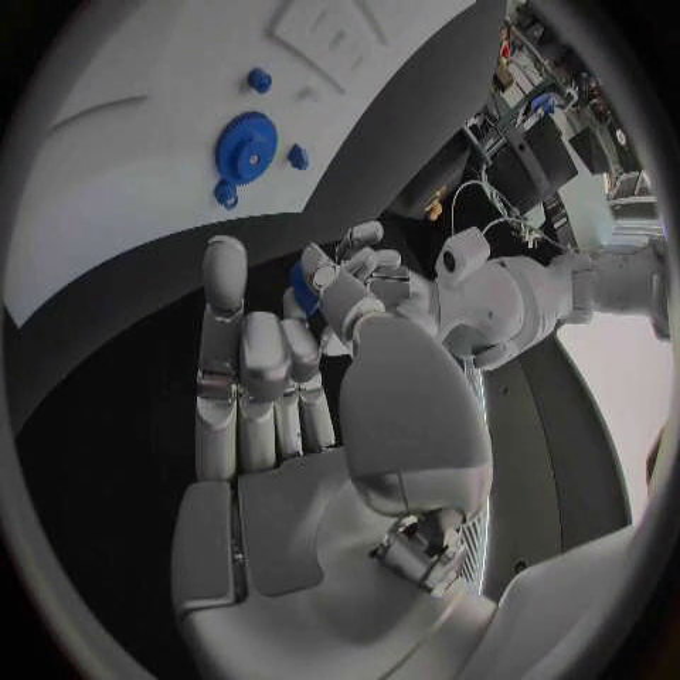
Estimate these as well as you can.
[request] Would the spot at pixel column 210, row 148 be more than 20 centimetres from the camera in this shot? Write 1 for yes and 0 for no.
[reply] 0
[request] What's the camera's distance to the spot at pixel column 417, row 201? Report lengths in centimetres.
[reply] 107.5 centimetres
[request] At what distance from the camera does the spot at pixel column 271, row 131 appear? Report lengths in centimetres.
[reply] 12.4 centimetres
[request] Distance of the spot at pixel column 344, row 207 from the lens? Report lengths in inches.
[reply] 15.8 inches
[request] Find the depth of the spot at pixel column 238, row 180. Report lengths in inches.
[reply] 5.6 inches
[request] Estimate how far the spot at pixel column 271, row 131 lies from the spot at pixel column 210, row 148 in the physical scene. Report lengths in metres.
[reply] 0.053 metres
